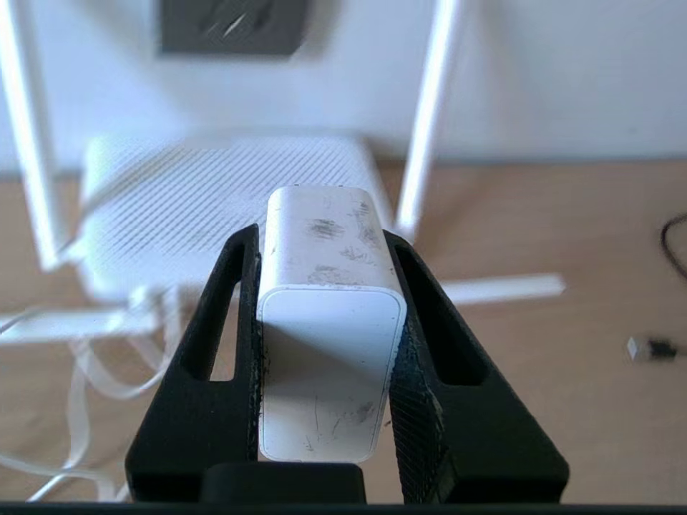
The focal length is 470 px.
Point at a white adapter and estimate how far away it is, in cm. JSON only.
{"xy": [332, 308], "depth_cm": 9.0}
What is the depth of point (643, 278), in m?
0.39
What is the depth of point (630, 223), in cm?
41.8
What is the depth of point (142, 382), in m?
0.29
